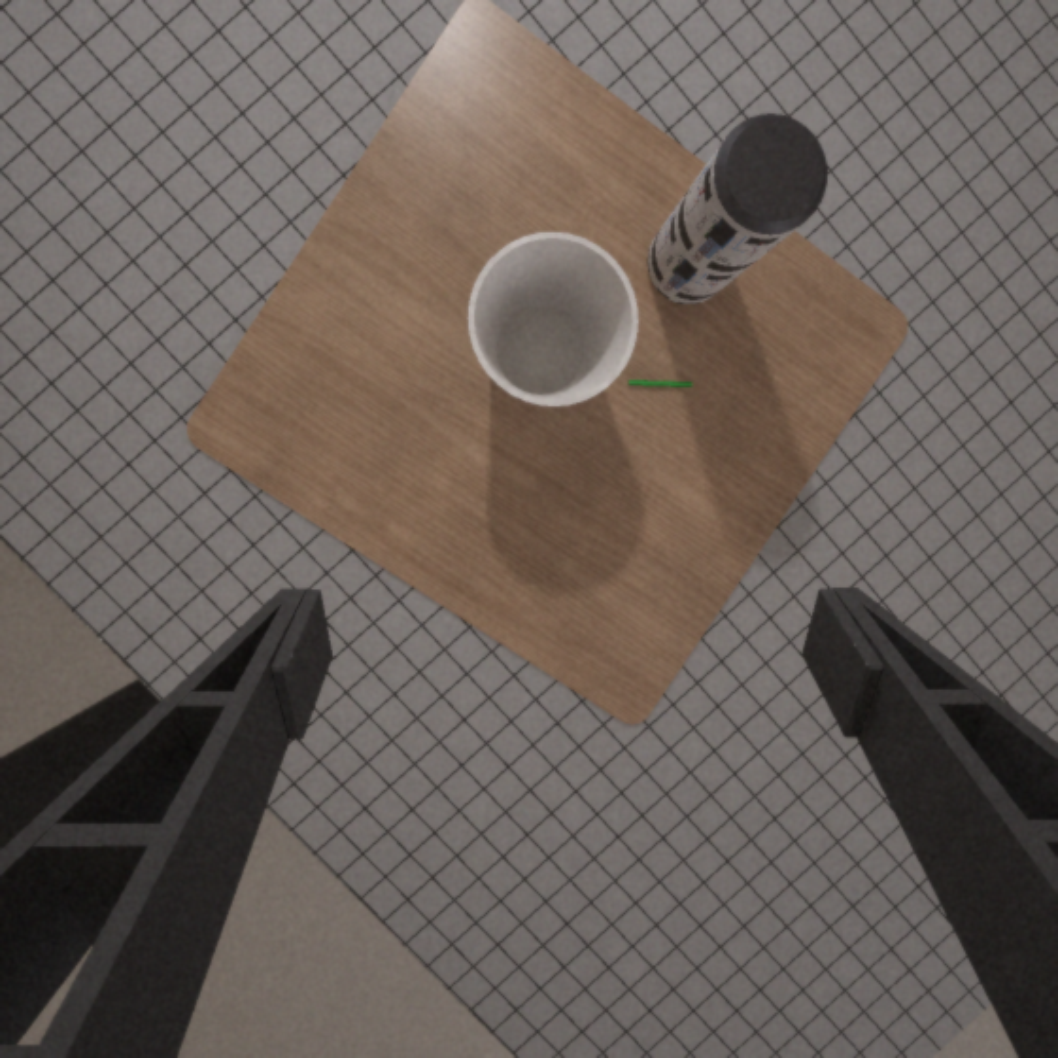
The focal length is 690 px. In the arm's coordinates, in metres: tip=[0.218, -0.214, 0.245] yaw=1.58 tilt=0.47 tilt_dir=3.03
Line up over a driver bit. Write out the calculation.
Driver bit: at (660, 384)
Spot straight below the gripper: (504, 519)
Gap right in the image ~ 0.101 m
Gap up in the image ~ 0.087 m
Image right, in the arm's axes = (cos(yaw), sin(yaw)) = (cos(1.58), sin(1.58)) = (-0.009, 1.000)
Image up, in the arm's axes = (-sin(yaw), cos(yaw)) = (-1.000, -0.009)
Move = gap right * image right + gap up * image up = 0.101 * (-0.009, 1.000) + 0.087 * (-1.000, -0.009) = (-0.088, 0.100) m
Goal = tip + move = (0.218, -0.214) + (-0.088, 0.100) = (0.130, -0.114) m
Distance to move = sqrt((-0.088)**2 + 0.100**2) = 0.133 m
Lined up already (within 0.02 m)? 0.133 >= 0.02, so no
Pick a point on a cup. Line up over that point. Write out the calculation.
Cup: at (552, 318)
Spot straight below the gripper: (504, 519)
Gap right in the image ~ 0.030 m
Gap up in the image ~ 0.128 m
Image right, in the arm's axes = (cos(yaw), sin(yaw)) = (cos(1.58), sin(1.58)) = (-0.009, 1.000)
Image up, in the arm's axes = (-sin(yaw), cos(yaw)) = (-1.000, -0.009)
Move = gap right * image right + gap up * image up = 0.030 * (-0.009, 1.000) + 0.128 * (-1.000, -0.009) = (-0.128, 0.029) m
Goal = tip + move = (0.218, -0.214) + (-0.128, 0.029) = (0.090, -0.185) m
Distance to move = sqrt((-0.128)**2 + 0.029**2) = 0.131 m
Lined up already (within 0.02 m)? 0.131 >= 0.02, so no
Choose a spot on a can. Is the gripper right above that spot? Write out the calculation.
Can: at (739, 206)
Spot straight below the gripper: (504, 519)
Gap right in the image ~ 0.101 m
Gap up in the image ~ 0.148 m
Image right, in the arm's axes = (cos(yaw), sin(yaw)) = (cos(1.58), sin(1.58)) = (-0.009, 1.000)
Image up, in the arm's axes = (-sin(yaw), cos(yaw)) = (-1.000, -0.009)
Move = gap right * image right + gap up * image up = 0.101 * (-0.009, 1.000) + 0.148 * (-1.000, -0.009) = (-0.149, 0.100) m
Goal = tip + move = (0.218, -0.214) + (-0.149, 0.100) = (0.069, -0.114) m
Distance to move = sqrt((-0.149)**2 + 0.100**2) = 0.179 m
Lined up (within 0.02 m)? 0.179 >= 0.02, so no
